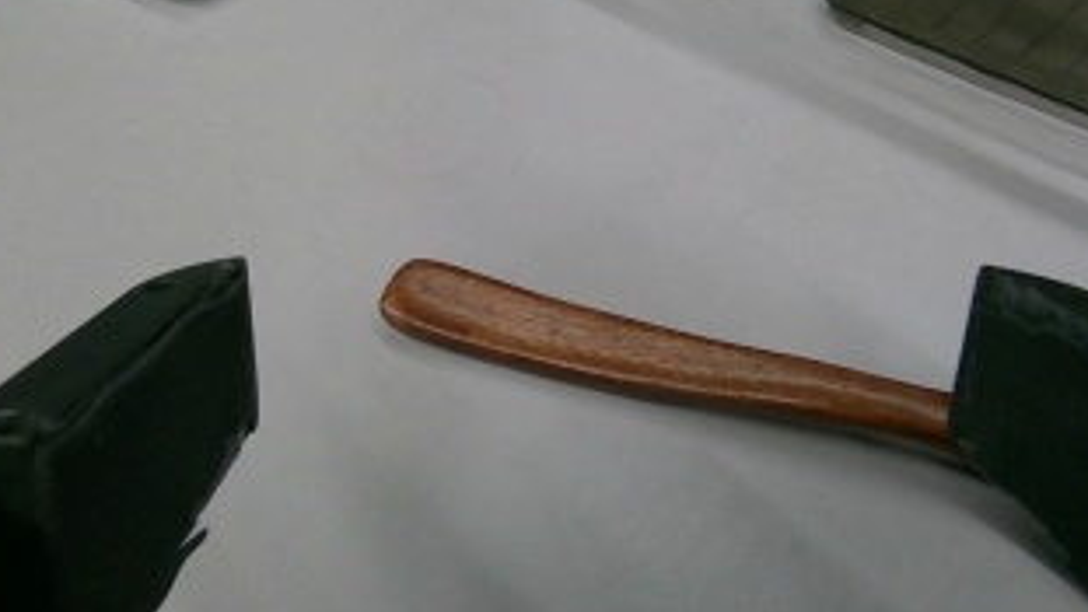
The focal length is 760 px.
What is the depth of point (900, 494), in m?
0.121
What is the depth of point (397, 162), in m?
0.183
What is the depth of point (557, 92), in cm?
19.3
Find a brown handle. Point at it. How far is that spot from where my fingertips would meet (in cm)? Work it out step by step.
Where the fingertips would meet: at (583, 275), depth ≈ 11.2 cm
Brown handle: at (446, 306), depth ≈ 14.7 cm
Ahead = object depth - fingertip depth = 14.7 - 11.2 = 3.5 cm
Right of the fingertips ≈ -2.4 cm
Down from the fingertips ≈ 0.8 cm
Total distance = sqrt(ahead^2 + right^2 + down^2) = sqrt(3.5^2 + (-2.4)^2 + 0.8^2) = 4.3 cm
